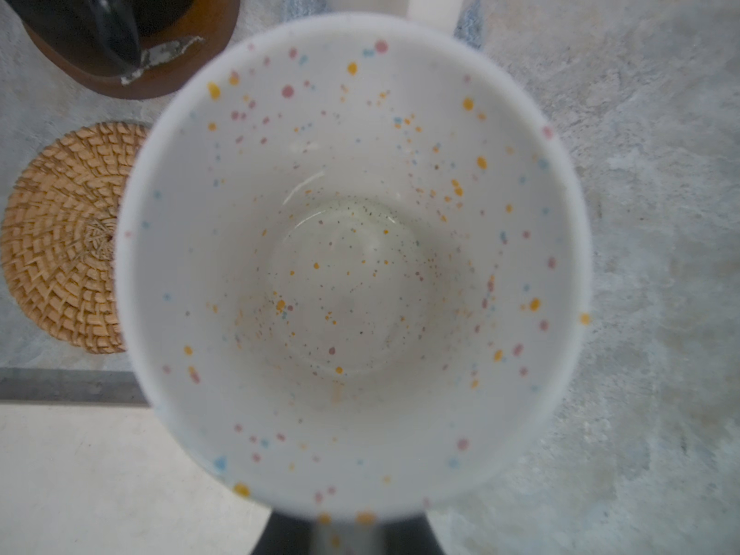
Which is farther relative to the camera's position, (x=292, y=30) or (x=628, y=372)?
(x=628, y=372)

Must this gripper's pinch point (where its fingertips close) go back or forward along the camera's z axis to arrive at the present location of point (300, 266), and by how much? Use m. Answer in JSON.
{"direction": "forward", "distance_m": 0.046}

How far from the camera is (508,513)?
161 mm

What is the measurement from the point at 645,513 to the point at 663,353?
2.97 inches

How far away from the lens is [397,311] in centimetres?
14.3

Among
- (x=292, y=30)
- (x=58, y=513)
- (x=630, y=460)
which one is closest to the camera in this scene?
(x=292, y=30)

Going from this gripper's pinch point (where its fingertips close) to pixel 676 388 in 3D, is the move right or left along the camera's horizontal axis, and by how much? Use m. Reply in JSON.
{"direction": "right", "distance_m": 0.165}

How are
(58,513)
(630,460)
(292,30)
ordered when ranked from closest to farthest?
(292,30) → (58,513) → (630,460)

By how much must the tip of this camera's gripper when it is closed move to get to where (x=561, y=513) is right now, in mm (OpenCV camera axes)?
(104, 60, 70)

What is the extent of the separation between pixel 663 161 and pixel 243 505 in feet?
0.894

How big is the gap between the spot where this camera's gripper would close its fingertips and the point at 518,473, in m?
0.115

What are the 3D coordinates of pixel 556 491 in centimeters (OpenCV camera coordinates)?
(9.3, 10.1, 16.4)

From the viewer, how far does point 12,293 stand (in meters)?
0.137

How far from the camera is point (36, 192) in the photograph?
0.464 ft

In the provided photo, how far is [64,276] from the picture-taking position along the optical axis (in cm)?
14.0

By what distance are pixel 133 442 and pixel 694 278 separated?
29.5cm

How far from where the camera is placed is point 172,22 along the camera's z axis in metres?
0.146

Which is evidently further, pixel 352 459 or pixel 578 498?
pixel 578 498

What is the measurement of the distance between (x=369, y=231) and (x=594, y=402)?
5.59 inches

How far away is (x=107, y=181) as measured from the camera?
0.146 m

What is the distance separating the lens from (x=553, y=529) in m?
0.163

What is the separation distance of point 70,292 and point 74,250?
0.063ft

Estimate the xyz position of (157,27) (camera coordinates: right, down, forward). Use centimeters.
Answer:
(-10.4, -11.4, 14.4)

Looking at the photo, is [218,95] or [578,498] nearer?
[218,95]

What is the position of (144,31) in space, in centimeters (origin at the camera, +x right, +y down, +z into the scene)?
(-10.8, -11.1, 14.1)

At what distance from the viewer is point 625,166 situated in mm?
179

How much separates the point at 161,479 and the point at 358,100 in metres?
0.175
